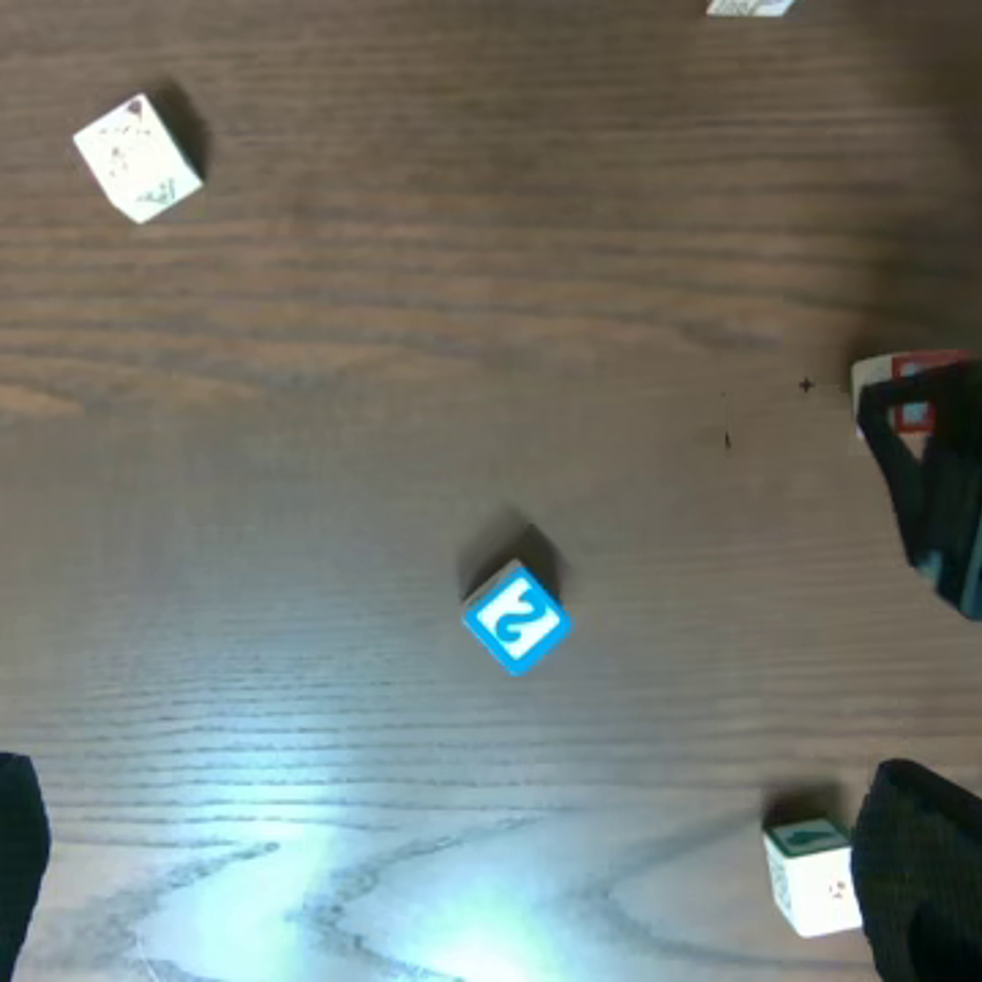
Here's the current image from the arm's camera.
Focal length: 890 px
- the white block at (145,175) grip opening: 30 mm
